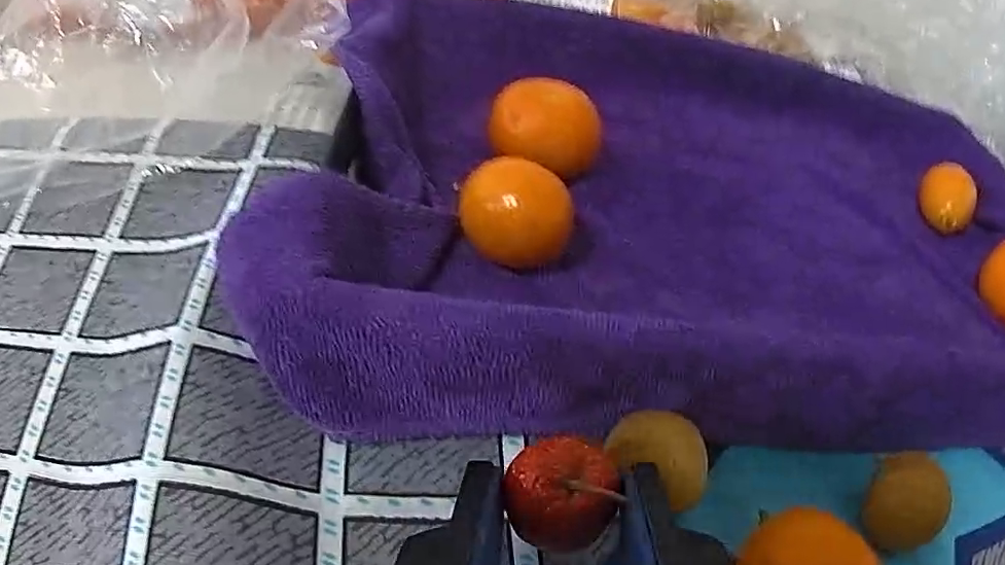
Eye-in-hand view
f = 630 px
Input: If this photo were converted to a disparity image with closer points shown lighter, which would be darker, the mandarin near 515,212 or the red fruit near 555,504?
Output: the mandarin
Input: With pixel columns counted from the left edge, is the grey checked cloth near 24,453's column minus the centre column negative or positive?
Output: negative
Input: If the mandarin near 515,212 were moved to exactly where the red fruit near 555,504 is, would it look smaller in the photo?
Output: no
